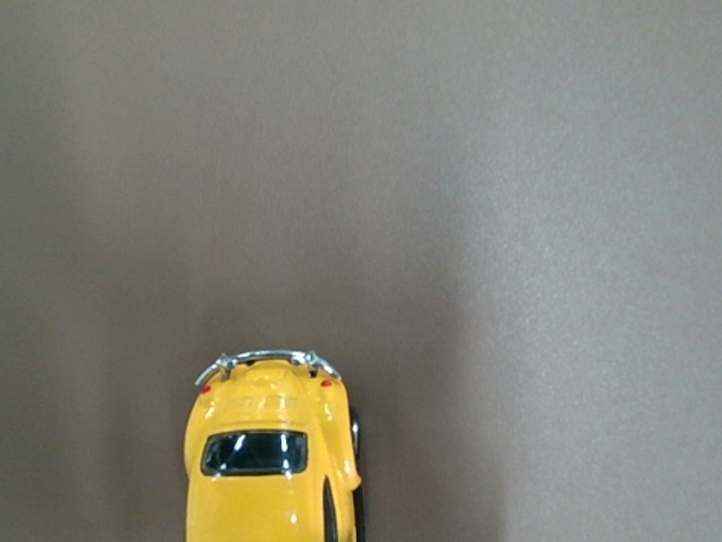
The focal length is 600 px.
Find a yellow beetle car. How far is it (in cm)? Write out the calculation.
Location: (271, 434)
Edges: (187, 533), (355, 533)
Size in pixels = 355 - 187 = 168 px
Physical size ≈ 4.2 cm
Distance from the camera = focal length · physical size / size in pixels = 600 · 4.2 / 168 = 15.0 cm
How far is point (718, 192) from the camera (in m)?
0.146
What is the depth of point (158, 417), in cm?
17.6
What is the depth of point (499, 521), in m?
0.161
